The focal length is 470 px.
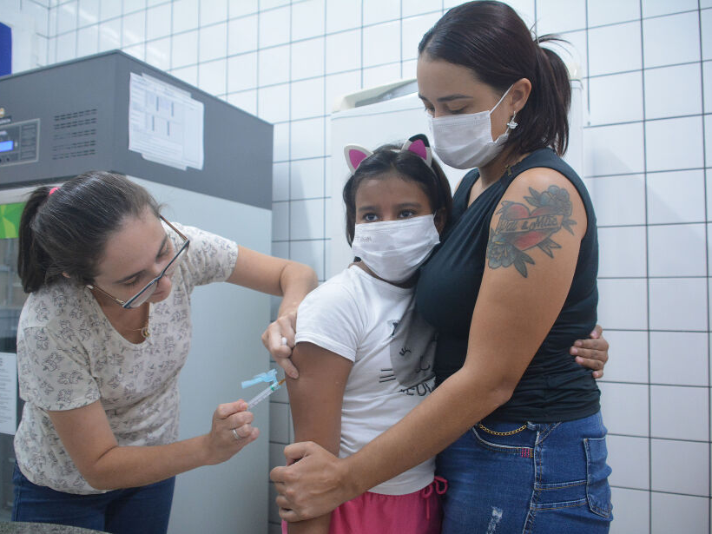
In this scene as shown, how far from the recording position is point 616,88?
1634 millimetres

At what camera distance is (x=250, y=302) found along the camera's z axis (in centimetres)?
184

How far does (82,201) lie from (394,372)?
2.11ft

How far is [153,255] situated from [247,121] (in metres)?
1.08

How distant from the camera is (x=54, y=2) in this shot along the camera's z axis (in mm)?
2608

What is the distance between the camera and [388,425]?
32.5 inches

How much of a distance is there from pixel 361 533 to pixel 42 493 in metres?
0.78

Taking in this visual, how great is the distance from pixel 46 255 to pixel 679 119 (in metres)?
1.85

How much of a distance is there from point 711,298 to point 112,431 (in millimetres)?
1757

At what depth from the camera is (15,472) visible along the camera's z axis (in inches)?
44.4

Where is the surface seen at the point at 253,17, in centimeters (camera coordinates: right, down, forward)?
(-47, -115, 217)

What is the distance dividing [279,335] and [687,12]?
1.71 metres

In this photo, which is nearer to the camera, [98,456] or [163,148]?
[98,456]

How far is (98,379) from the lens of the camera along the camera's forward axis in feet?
3.29

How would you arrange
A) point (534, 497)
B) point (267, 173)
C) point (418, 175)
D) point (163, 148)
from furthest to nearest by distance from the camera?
point (267, 173)
point (163, 148)
point (418, 175)
point (534, 497)

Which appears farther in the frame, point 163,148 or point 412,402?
point 163,148

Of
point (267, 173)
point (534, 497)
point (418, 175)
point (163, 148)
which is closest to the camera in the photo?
point (534, 497)

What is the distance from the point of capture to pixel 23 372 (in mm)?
947

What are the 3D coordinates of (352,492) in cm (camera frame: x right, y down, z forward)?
(-1, 35, 73)

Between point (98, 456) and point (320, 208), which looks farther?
point (320, 208)

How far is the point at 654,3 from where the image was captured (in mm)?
1600

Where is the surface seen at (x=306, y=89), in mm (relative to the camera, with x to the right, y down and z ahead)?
(-221, -782, 2084)

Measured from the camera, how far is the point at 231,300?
1741 millimetres
